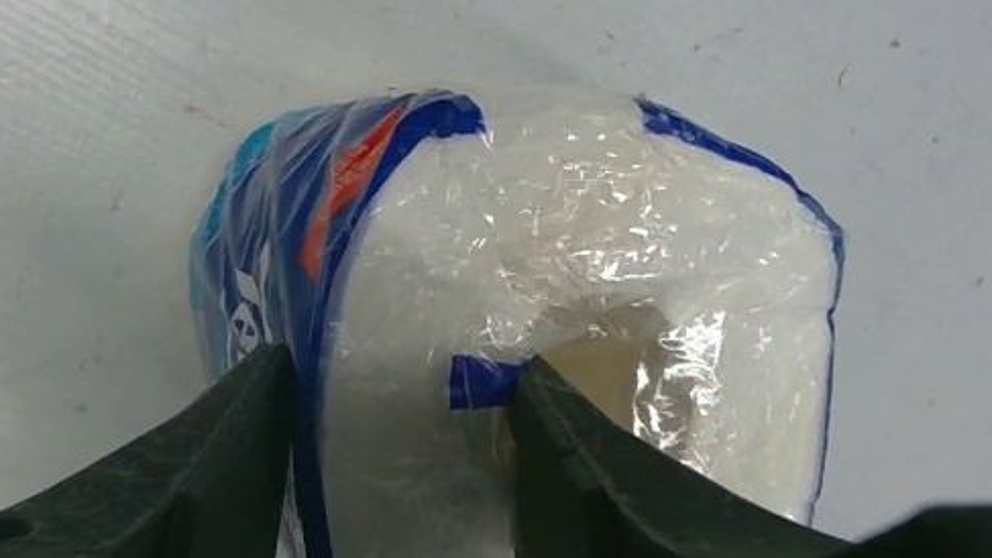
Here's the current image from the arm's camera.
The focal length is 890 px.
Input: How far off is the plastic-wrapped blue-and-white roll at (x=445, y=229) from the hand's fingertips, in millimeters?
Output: 29
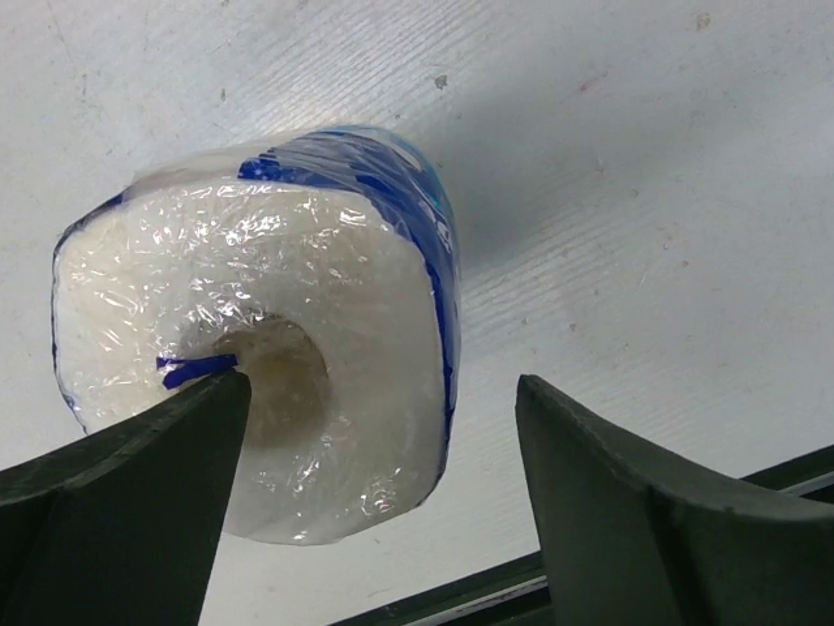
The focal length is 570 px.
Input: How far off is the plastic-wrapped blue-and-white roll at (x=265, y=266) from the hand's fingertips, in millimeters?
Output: 45
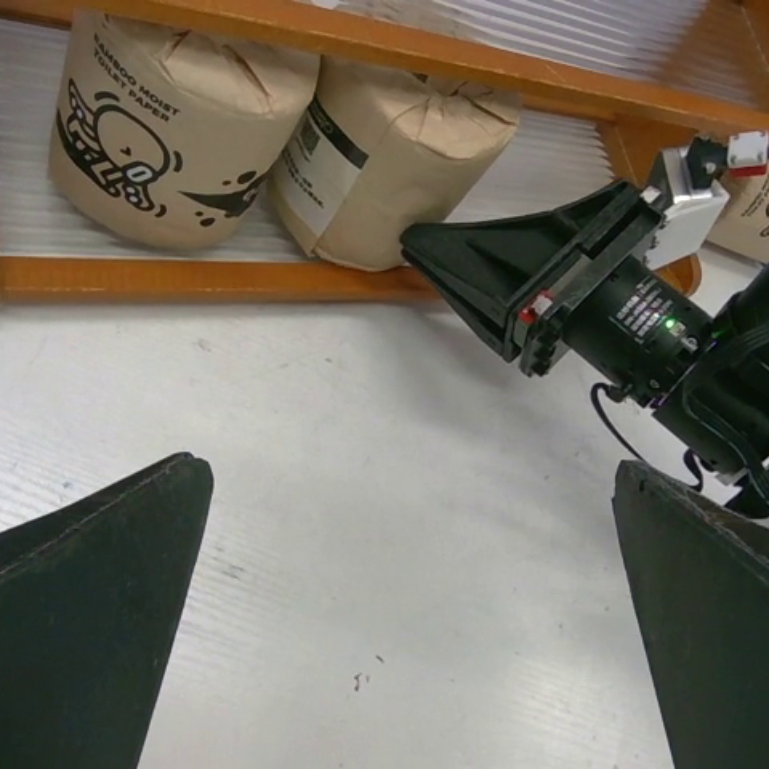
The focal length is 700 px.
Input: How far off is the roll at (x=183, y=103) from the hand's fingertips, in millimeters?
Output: 199
